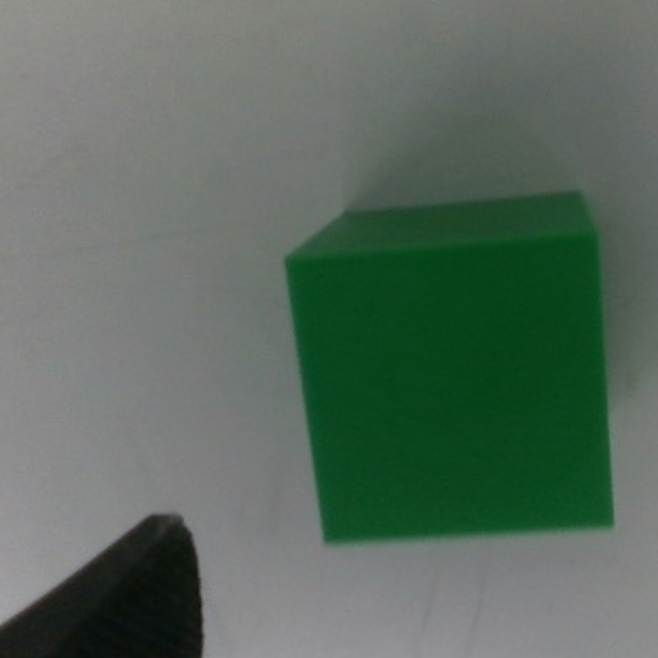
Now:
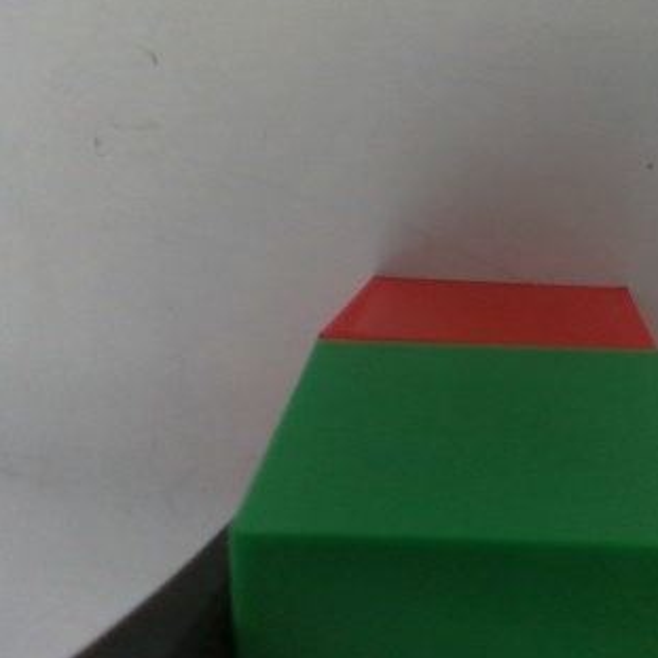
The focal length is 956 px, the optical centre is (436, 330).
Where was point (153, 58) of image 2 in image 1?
out of view
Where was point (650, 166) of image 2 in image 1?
out of view
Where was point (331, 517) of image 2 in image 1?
moved
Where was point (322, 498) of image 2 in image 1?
moved
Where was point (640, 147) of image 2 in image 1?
out of view
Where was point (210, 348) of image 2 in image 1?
out of view
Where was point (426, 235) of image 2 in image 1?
out of view
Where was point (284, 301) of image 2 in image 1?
out of view
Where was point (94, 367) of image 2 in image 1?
out of view
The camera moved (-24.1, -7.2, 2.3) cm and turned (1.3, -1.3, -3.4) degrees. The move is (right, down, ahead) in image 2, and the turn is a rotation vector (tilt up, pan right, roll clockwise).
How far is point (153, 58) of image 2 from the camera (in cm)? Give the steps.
In image 1: out of view, so can't triangulate
Estimated depth ≈ 17.6 cm
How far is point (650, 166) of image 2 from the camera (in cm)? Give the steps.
In image 1: out of view, so can't triangulate
Estimated depth ≈ 17.3 cm
